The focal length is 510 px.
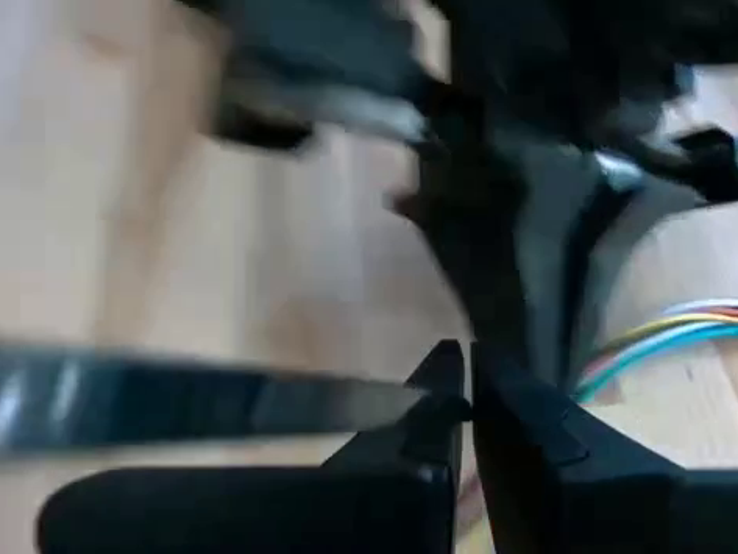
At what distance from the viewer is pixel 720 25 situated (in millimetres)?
110

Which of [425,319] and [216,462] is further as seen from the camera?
[425,319]

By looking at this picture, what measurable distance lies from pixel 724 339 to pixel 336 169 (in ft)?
0.545

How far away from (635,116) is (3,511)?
198 mm

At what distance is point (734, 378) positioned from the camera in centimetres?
17.2

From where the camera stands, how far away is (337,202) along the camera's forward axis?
202mm

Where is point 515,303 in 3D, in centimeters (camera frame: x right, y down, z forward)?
(3.8, 0.7, 12.9)

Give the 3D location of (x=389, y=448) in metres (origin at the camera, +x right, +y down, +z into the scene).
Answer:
(0.003, 0.021, 0.061)

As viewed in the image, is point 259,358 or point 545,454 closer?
point 545,454

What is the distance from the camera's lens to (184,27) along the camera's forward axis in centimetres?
24.7

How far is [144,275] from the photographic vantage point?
18.2 centimetres

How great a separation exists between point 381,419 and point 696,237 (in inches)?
7.69

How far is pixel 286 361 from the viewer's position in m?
0.169

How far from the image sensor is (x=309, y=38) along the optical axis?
0.088m

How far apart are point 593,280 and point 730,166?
0.060 m

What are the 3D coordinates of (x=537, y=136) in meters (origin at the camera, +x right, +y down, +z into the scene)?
(0.040, -0.033, 0.116)

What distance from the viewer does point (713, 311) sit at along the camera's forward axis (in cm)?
18.5

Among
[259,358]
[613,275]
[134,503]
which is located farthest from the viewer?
[259,358]

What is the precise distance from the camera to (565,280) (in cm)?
13.2

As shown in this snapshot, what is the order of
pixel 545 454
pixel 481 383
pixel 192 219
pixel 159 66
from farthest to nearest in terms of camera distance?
pixel 159 66 → pixel 192 219 → pixel 481 383 → pixel 545 454

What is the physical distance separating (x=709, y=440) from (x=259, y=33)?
0.593 feet

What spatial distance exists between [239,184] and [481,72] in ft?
0.386

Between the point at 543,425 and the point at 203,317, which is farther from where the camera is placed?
the point at 203,317
